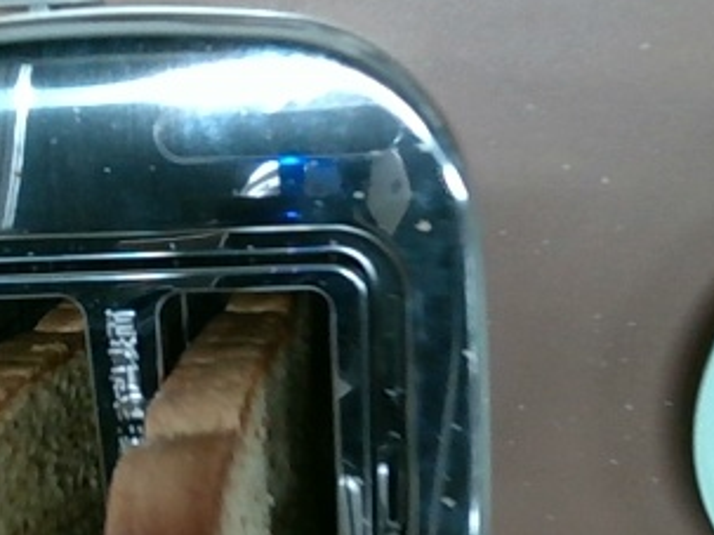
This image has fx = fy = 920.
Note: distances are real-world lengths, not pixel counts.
The Euclidean distance from the spot at pixel (x=512, y=194) to the spot at pixel (x=451, y=529) measures 19.6 cm.
Between the spot at pixel (x=227, y=321) and the spot at pixel (x=545, y=375), the object deeper in the scene is the spot at pixel (x=545, y=375).
The segment joining the spot at pixel (x=227, y=321) and the spot at pixel (x=430, y=185) has a length of 5.5 cm.
